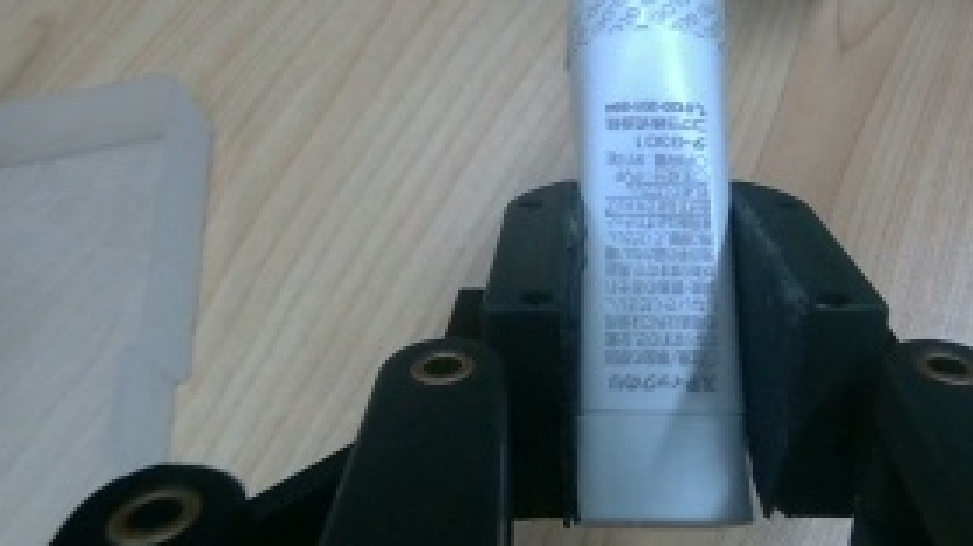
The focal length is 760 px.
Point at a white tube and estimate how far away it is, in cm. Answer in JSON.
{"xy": [645, 204], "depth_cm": 9.6}
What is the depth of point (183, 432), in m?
0.157
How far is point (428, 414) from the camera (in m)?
0.067
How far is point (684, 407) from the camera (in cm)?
8.7
